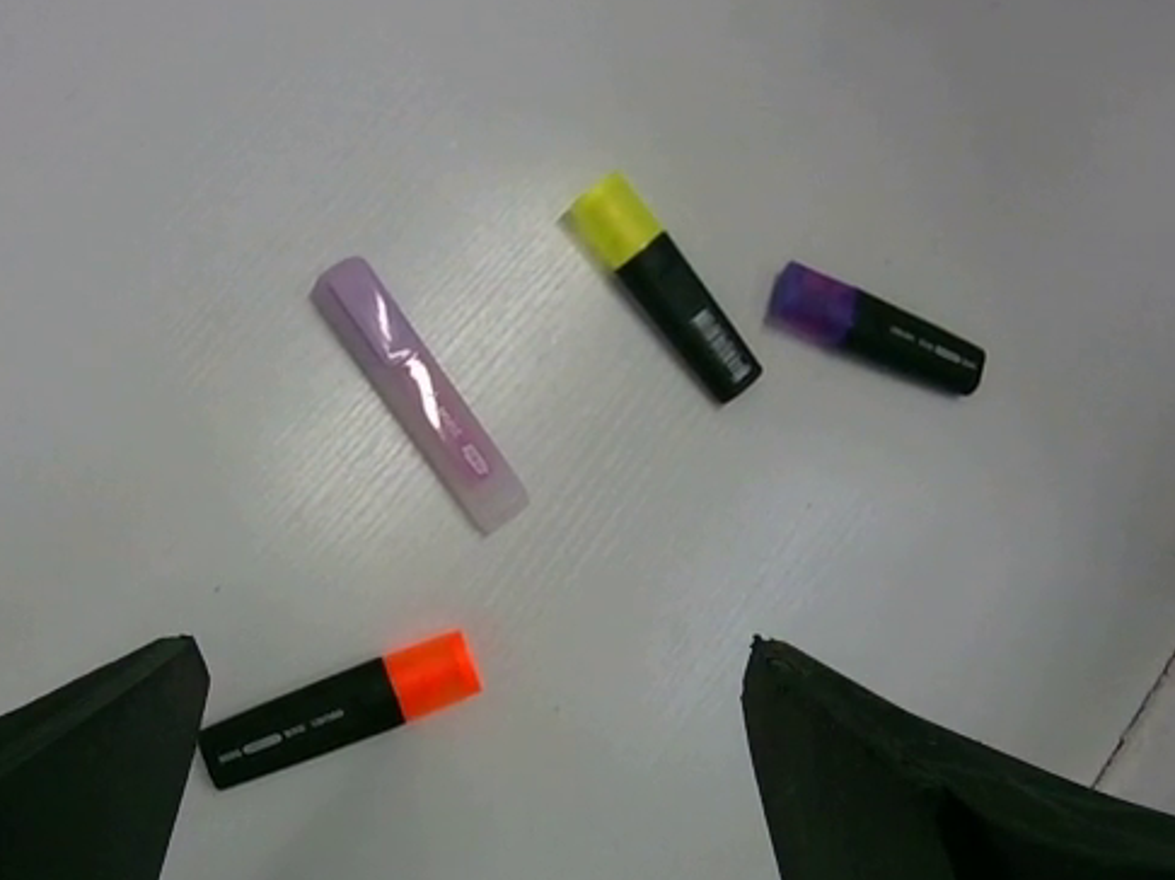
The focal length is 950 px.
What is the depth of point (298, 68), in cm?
36.7
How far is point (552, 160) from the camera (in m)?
0.391
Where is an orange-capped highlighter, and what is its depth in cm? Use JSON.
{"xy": [342, 709], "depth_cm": 35.0}
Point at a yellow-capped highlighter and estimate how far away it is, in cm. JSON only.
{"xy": [663, 284], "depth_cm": 38.6}
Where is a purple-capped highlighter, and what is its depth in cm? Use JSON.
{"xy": [878, 332], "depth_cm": 40.9}
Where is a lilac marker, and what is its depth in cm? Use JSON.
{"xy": [419, 395], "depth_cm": 36.7}
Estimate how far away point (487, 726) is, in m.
0.377
